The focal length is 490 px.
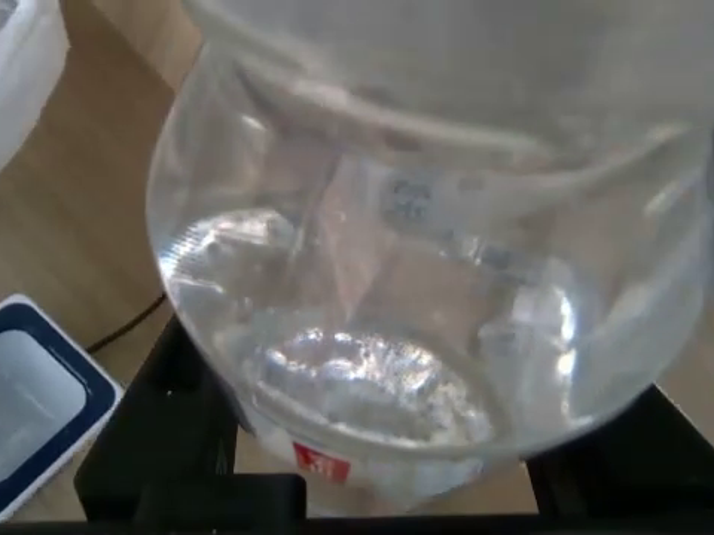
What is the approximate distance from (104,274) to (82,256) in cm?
2.3

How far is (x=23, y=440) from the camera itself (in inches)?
10.22

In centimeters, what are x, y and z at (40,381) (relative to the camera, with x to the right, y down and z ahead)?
(-18.9, 6.8, 27.7)

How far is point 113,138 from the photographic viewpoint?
0.47 m

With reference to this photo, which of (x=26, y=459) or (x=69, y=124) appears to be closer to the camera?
(x=26, y=459)

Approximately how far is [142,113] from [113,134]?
5.0cm

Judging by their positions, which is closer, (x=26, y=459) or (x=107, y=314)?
(x=26, y=459)

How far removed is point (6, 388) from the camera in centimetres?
26.4

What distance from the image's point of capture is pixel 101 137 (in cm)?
46.6

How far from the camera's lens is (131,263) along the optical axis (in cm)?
42.3

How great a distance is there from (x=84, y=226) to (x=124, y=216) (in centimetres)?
3.9

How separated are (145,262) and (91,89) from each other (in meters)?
0.20

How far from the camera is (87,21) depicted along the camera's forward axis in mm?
514

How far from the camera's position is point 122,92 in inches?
19.81

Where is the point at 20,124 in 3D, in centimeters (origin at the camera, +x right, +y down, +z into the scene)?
(-24.7, -10.6, 33.8)

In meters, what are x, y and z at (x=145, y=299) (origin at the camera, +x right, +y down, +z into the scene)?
(-0.187, 0.028, 0.417)

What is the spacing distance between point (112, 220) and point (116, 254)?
0.118 ft

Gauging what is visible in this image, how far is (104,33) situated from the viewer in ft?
1.72

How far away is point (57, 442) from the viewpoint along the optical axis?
0.27 metres

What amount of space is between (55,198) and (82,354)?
0.601 feet
